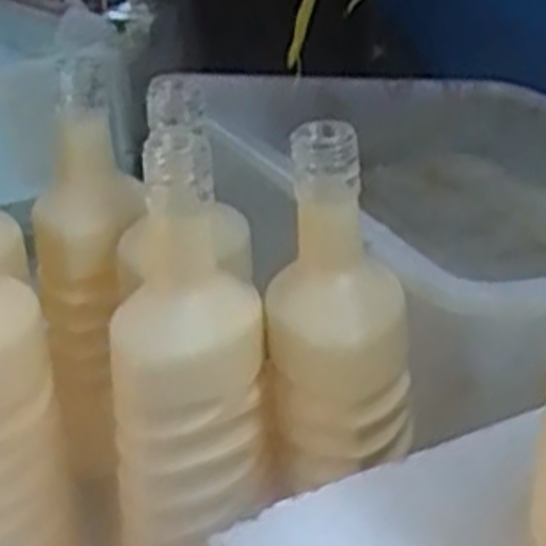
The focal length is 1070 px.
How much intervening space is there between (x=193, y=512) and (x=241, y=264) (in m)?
0.14

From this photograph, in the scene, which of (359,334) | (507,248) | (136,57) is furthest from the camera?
(136,57)

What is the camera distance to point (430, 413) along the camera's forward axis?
1.793 ft

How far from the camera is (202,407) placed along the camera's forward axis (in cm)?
49.2

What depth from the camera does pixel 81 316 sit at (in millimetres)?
630

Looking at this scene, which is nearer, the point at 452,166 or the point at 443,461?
the point at 443,461

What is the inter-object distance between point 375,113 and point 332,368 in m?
0.47

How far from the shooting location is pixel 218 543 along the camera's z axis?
17.30 inches

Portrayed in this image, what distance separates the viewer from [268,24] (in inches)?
38.27

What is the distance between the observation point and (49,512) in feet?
1.76

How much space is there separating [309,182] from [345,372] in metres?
0.09

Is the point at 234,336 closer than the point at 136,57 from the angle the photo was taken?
Yes

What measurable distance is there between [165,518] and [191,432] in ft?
0.16

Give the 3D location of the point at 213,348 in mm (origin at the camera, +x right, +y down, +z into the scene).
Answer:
(-27, 35, 492)

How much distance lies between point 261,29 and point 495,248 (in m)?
0.33

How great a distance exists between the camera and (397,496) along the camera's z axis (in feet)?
1.57

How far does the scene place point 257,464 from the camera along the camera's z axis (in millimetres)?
530

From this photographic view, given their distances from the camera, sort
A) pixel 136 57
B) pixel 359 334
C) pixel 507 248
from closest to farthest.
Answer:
pixel 359 334 → pixel 507 248 → pixel 136 57

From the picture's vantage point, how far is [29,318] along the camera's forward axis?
517mm

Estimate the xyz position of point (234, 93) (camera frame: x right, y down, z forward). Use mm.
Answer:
(-29, -139, 835)

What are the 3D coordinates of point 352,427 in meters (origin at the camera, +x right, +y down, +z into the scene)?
(0.038, 0.073, 0.502)

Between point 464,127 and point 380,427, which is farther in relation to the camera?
point 464,127

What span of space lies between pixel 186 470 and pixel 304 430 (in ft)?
0.19
